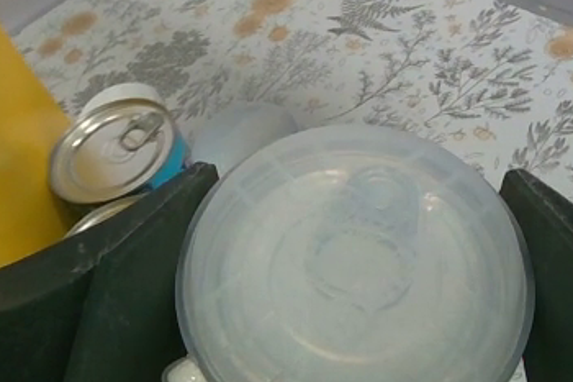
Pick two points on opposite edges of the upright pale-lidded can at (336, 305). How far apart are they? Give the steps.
Real span: about 6.2 cm
Edges: (175, 305), (534, 305)
Span in the image = 534 - 175 = 359 px
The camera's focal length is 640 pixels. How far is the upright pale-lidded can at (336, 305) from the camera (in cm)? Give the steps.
Depth = focal length * real span / span in the image = 640 * 6.2 / 359 = 11.1 cm
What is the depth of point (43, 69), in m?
0.656
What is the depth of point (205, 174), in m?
0.137
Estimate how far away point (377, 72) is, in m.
0.577
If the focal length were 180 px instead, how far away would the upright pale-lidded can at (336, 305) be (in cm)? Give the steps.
Depth = focal length * real span / span in the image = 180 * 6.2 / 359 = 3.1 cm
